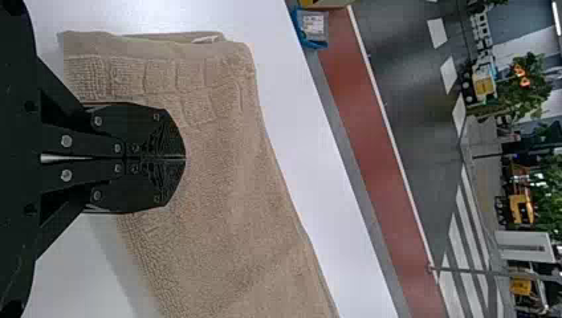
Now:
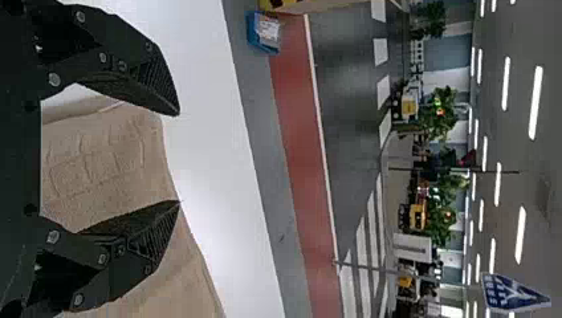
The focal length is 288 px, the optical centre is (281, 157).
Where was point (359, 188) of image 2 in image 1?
[443, 184]
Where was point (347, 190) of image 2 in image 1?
[430, 186]
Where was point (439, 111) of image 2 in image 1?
[524, 82]
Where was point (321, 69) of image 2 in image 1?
[375, 61]
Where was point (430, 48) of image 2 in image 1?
[495, 17]
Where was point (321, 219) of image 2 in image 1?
[406, 221]
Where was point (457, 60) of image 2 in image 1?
[535, 22]
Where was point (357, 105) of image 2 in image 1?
[422, 93]
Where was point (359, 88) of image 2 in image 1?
[422, 76]
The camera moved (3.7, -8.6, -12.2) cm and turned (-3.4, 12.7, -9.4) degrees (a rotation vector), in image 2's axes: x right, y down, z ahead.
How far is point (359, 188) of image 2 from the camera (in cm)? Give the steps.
Match in image 1: (443, 184)
Lens distortion: small
With the camera's turn undone = (443, 184) rotated by (3.4, -12.7, 9.4) degrees = (362, 184)
Disparity in y = 184 - 188 = -4 px, too small to triangulate
Depth ≈ 474.9 cm
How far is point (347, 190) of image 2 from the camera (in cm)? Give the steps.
Match in image 1: (430, 186)
Lens distortion: small
With the camera's turn undone = (430, 186) rotated by (3.4, -12.7, 9.4) degrees = (351, 184)
Disparity in y = 184 - 190 = -6 px, too small to triangulate
Depth ≈ 414.8 cm
